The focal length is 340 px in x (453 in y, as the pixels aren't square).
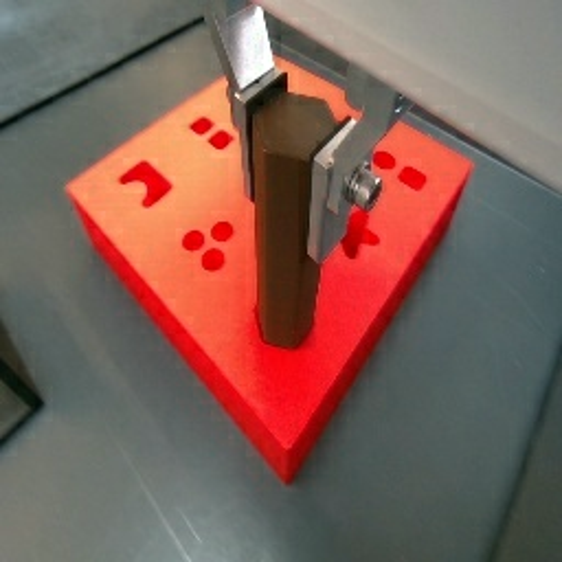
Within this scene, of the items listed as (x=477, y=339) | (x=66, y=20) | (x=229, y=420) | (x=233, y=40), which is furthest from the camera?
(x=66, y=20)

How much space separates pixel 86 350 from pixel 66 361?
14 millimetres

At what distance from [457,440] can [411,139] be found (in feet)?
0.591

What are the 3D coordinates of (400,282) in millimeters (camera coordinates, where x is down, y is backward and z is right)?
(1, -223, 82)

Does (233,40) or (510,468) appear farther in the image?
(510,468)

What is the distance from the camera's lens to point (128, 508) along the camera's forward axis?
7.88 inches

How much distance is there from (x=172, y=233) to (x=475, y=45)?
20.7cm

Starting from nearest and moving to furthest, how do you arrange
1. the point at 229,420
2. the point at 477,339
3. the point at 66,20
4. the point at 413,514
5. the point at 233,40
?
the point at 233,40
the point at 413,514
the point at 229,420
the point at 477,339
the point at 66,20

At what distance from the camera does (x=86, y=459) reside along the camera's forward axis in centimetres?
21.3

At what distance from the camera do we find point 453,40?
0.063m

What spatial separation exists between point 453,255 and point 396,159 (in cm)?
8.1

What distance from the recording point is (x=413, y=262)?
233 mm

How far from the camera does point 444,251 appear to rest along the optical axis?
0.292 m

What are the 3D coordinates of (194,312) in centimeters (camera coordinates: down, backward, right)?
(1.4, -20.5, -4.8)

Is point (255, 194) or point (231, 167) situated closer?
point (255, 194)

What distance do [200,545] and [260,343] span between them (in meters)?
0.091

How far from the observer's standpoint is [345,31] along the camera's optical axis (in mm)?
78

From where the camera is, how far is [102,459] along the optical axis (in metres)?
0.213

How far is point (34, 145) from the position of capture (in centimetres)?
37.3

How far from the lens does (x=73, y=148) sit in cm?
37.0

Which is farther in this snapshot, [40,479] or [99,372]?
[99,372]

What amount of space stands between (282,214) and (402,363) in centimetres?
15.3

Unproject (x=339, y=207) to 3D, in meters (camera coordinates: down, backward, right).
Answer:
(-0.020, -0.122, 0.023)
